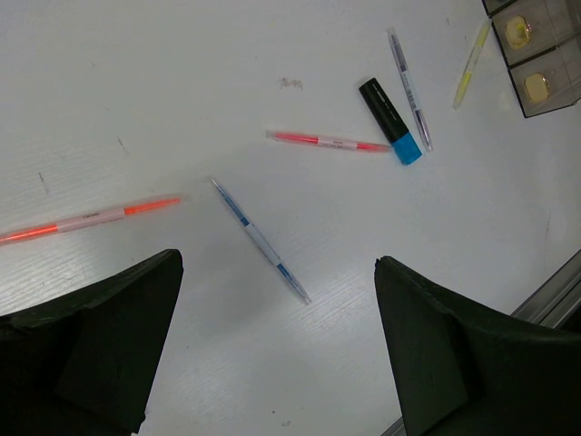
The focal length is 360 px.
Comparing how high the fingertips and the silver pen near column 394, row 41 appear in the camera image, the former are lower.
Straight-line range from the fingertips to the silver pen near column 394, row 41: 38.3 centimetres.
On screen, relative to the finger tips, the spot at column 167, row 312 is lower.
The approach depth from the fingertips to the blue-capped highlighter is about 25.7 centimetres.
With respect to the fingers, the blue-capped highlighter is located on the right.
